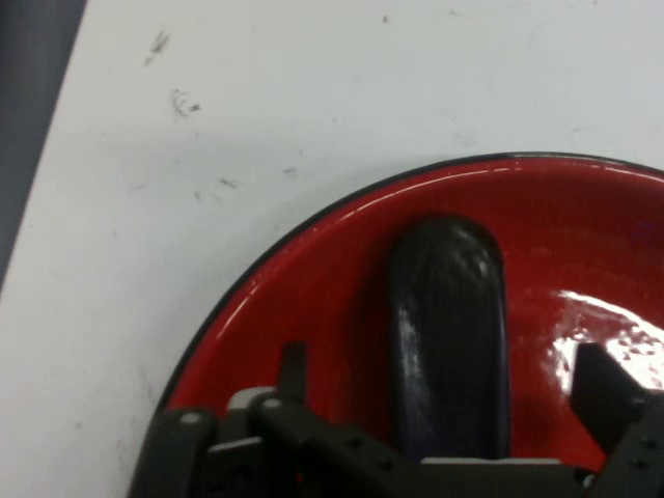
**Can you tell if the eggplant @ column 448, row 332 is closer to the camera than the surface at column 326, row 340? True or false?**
True.

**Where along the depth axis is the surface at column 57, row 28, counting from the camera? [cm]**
29 cm.

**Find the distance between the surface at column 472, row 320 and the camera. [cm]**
I'd estimate 20 cm.

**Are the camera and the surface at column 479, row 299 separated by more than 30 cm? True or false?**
False.

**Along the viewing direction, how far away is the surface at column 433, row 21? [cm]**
Close to 28 cm.

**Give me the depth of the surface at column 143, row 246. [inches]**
I'd say 10 in.

